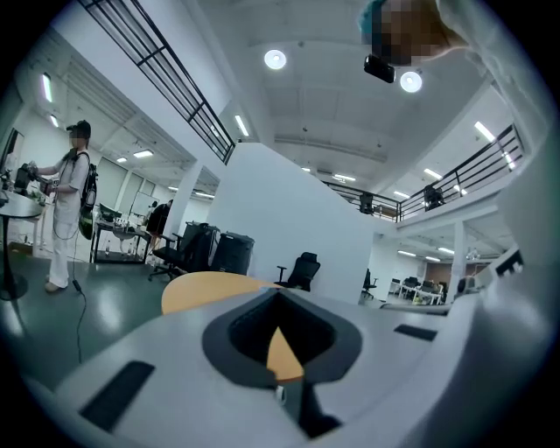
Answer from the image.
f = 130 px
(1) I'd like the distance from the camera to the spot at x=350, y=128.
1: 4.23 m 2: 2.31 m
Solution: 1
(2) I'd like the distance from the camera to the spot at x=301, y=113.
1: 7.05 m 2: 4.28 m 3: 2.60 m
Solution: 2
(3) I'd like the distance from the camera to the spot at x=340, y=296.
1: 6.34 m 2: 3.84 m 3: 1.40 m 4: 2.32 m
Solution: 4
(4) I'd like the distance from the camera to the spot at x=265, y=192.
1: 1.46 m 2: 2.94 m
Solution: 2
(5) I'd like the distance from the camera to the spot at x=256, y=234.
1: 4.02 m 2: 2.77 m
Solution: 2
